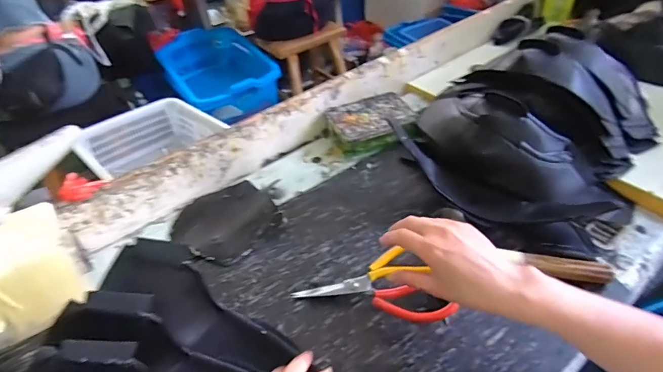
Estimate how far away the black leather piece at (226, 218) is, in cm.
60.9
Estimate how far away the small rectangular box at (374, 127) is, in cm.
76.2
